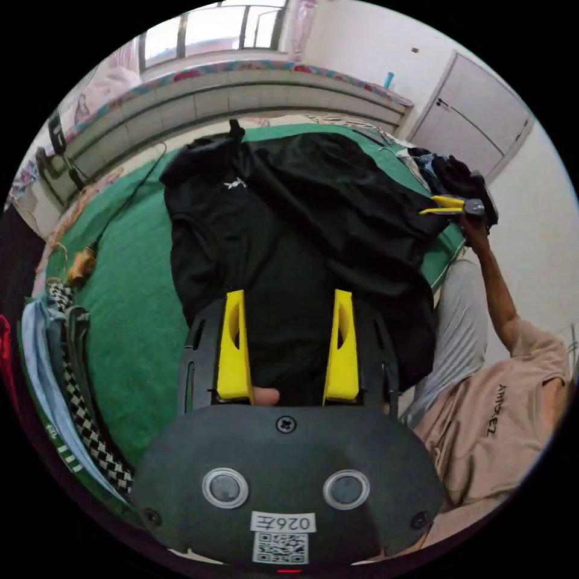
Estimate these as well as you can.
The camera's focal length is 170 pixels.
In this image, the depth of the spot at pixel x=313, y=329 is roughly 22.4 centimeters.
Between the spot at pixel x=339, y=225 and the spot at pixel x=174, y=280, the one more in the foreground is the spot at pixel x=174, y=280.
The spot at pixel x=280, y=144 and the spot at pixel x=339, y=225 sit about 32.7 centimeters from each other.
The real-world distance between the spot at pixel x=313, y=329 and the spot at pixel x=260, y=228 is approximately 18.3 centimeters.
